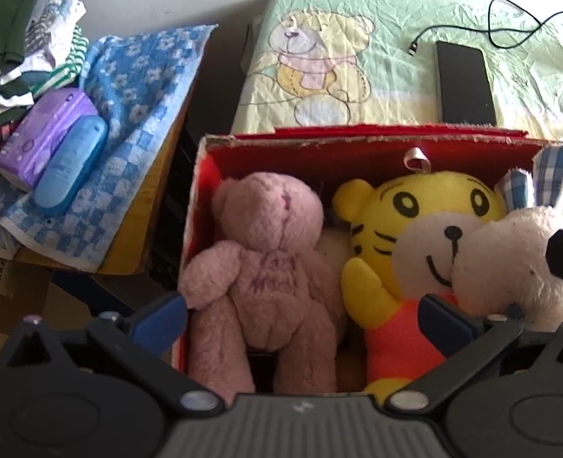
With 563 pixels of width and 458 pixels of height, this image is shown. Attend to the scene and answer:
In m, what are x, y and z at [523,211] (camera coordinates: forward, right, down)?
(0.154, 0.124, -0.008)

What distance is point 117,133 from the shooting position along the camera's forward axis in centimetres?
43.2

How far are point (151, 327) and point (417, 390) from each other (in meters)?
0.081

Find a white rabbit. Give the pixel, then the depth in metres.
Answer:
(516, 269), 0.138 metres

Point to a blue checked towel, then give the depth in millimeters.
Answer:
[137, 120], 441 millimeters

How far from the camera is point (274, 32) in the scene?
0.466 meters

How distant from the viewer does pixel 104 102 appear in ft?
1.492

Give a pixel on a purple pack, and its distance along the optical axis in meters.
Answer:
(45,134), 0.382 meters

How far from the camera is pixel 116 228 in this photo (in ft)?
1.242

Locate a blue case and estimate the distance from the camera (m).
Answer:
(72, 160), 0.385 m

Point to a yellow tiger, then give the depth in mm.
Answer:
(420, 216), 205 mm

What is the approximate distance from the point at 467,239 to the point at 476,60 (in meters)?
0.365

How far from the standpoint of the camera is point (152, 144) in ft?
1.358

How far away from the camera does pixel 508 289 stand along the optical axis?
0.140m

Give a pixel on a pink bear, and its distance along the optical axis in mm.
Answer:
(266, 245), 199 mm

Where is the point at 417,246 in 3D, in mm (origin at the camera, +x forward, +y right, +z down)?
(200, 80, 11)

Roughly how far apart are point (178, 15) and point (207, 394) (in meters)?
0.688

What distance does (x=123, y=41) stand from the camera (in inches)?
20.86

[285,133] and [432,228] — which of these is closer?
[432,228]

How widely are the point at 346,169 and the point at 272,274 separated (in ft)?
0.318

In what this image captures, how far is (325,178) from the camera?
254 millimetres

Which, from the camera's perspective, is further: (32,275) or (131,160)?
(32,275)

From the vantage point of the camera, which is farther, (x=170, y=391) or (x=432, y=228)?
(x=432, y=228)
